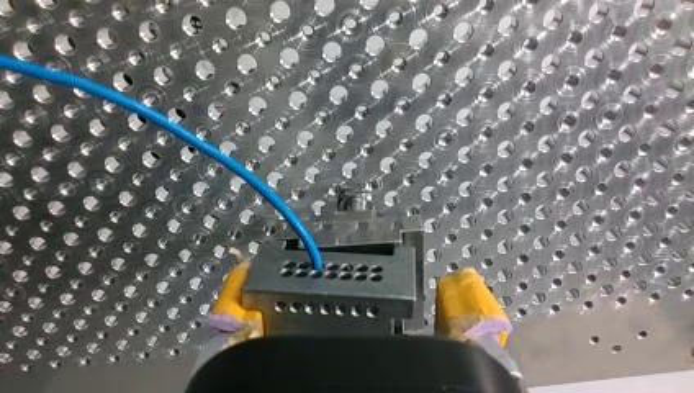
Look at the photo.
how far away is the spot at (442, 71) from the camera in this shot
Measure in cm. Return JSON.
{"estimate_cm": 22.7}
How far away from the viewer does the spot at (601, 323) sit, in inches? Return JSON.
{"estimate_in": 11.7}
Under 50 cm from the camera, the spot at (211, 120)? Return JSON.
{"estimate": true}
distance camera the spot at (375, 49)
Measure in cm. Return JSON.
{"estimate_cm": 22.4}
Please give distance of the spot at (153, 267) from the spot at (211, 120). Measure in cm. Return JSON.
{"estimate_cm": 9.8}
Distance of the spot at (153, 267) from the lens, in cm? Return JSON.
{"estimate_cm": 28.1}
